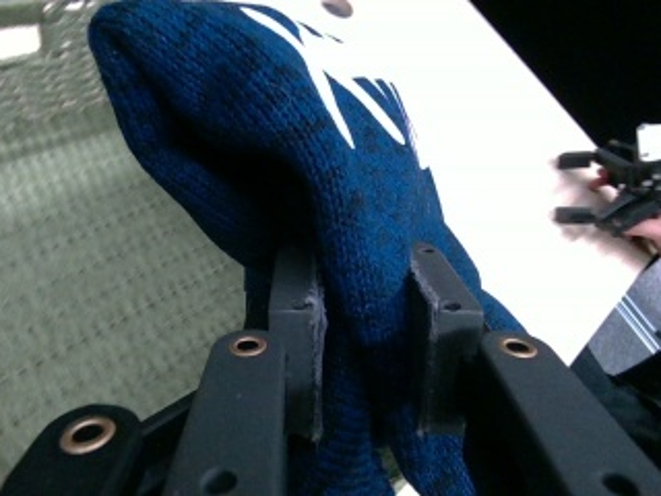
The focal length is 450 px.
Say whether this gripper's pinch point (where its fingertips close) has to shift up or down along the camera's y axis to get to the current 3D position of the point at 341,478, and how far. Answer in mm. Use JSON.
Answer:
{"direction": "down", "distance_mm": 40}

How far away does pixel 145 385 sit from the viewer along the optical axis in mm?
320

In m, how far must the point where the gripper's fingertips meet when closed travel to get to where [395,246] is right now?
0.024

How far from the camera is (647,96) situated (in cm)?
69.6

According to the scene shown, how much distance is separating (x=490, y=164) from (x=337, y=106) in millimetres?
528

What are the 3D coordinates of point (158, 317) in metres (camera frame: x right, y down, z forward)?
(-0.133, 0.053, 0.342)

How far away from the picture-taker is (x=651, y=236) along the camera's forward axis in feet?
1.778

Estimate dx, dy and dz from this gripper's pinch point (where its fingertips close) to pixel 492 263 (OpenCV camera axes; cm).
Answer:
(17.5, 1.0, 39.3)

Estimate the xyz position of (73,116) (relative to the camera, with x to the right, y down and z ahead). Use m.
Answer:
(-0.224, -0.114, 0.381)

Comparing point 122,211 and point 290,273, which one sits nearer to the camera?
point 290,273

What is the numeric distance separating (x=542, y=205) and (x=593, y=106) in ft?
0.979

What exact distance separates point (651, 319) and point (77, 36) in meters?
1.864

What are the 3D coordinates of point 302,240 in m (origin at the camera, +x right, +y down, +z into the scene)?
(-0.007, -0.002, 0.105)

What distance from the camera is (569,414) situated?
57 mm

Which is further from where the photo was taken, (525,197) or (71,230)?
(525,197)

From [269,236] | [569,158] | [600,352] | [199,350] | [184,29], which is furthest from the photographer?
[600,352]

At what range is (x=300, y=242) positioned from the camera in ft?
0.342

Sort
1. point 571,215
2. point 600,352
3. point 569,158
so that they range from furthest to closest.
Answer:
1. point 600,352
2. point 569,158
3. point 571,215

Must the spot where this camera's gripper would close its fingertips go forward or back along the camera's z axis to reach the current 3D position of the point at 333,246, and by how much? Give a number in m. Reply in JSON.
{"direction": "back", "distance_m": 0.028}

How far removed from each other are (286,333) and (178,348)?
290mm

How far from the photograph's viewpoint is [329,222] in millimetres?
85

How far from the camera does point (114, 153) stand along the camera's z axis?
0.383 metres

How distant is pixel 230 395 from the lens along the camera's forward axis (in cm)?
6.0

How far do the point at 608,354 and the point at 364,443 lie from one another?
1.639m

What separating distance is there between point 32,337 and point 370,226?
31.4cm

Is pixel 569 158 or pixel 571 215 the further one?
pixel 569 158

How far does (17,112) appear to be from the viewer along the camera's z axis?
0.351 metres
